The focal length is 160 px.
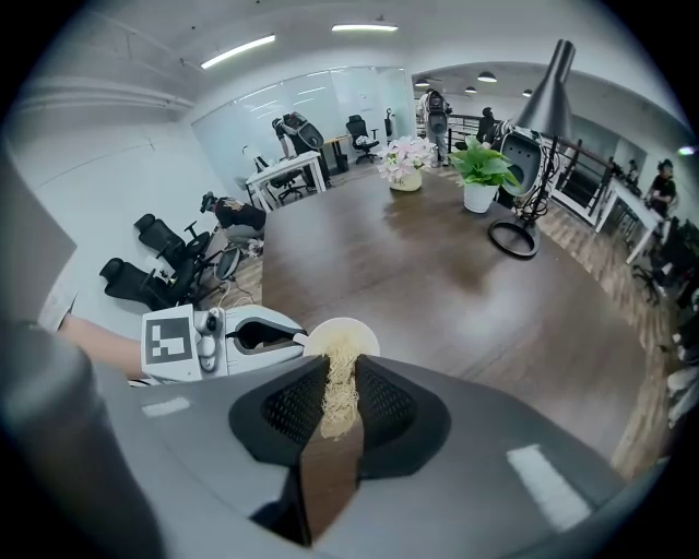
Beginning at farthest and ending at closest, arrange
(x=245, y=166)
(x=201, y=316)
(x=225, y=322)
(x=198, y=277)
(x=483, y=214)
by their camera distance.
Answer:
(x=245, y=166) > (x=198, y=277) > (x=483, y=214) > (x=225, y=322) > (x=201, y=316)

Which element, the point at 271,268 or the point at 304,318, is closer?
the point at 304,318

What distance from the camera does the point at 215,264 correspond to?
1.90m

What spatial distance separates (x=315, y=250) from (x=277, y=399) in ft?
1.33

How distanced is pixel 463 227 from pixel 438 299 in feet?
0.83

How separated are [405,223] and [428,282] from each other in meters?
0.21

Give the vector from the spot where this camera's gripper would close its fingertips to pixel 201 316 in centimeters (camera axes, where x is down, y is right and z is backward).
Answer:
(-0.5, -16.1, -4.5)

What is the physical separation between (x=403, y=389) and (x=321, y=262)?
1.181ft

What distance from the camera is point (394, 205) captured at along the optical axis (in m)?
0.52

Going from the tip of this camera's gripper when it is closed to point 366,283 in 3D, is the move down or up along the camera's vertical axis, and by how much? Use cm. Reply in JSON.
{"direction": "up", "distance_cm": 3.5}

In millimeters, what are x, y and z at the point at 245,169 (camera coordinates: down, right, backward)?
(-2327, -2257, -2973)

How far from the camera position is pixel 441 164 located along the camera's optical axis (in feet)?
9.39

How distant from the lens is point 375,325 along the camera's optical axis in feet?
0.89

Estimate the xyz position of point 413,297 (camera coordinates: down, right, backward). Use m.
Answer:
(0.043, 0.122, -0.290)

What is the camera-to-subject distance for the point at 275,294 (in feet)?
1.20

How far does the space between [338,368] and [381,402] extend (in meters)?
0.04

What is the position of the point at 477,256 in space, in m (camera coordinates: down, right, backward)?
(-0.041, 0.295, -0.315)

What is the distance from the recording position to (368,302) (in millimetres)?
303

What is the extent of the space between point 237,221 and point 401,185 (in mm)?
1900

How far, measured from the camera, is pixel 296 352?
18.8cm

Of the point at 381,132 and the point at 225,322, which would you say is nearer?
the point at 225,322

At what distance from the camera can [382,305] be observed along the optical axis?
29.4 centimetres

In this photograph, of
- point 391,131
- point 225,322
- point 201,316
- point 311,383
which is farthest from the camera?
point 391,131

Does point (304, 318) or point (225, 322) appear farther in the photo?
point (304, 318)

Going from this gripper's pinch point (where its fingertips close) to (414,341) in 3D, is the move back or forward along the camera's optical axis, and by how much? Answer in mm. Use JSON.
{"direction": "forward", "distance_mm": 133}

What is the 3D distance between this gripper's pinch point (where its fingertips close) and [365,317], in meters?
0.18

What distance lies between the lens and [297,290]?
35.8 centimetres
